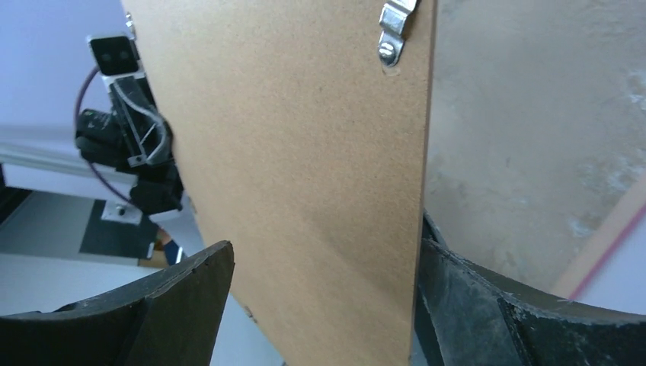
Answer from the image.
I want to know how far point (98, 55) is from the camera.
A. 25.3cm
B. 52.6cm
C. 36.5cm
C
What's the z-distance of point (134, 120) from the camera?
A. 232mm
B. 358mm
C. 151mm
B
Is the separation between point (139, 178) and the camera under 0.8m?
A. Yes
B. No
A
